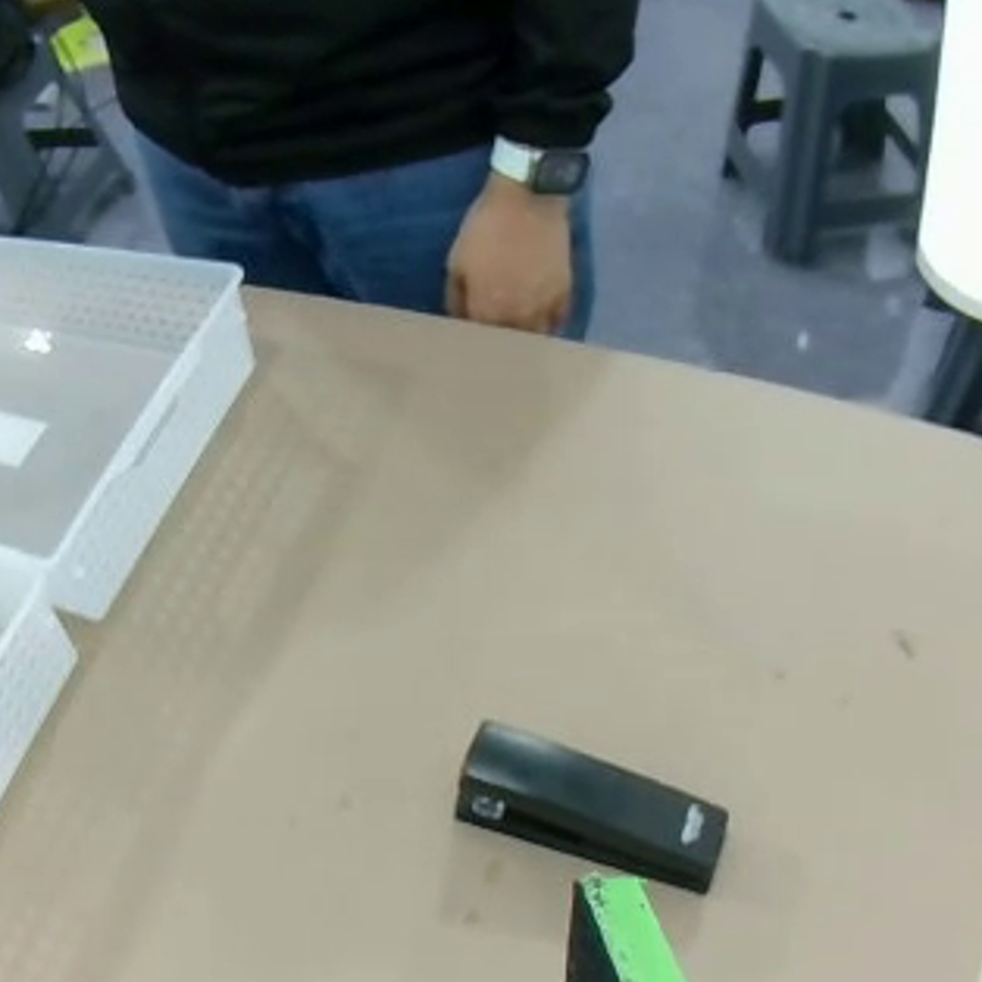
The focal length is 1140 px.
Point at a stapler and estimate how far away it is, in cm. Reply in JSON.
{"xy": [595, 805], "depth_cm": 45.3}
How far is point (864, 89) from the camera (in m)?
1.514
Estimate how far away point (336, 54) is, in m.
0.653
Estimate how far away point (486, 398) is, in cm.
62.4
